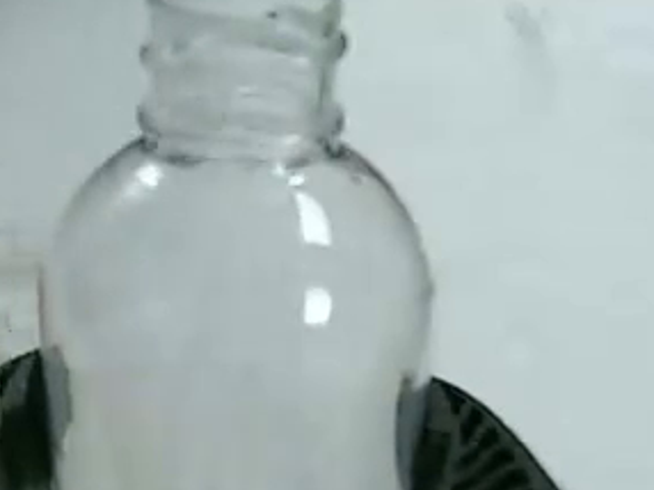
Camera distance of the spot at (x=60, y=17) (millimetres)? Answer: It's about 499 mm away.
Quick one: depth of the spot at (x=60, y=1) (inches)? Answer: About 19.9 in from the camera.
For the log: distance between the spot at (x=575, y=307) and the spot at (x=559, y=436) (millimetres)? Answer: Looks like 65 mm.
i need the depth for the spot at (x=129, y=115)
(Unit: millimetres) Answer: About 476 mm.
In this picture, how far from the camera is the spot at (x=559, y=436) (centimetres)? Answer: 43.8 cm.
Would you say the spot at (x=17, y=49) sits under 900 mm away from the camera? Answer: Yes
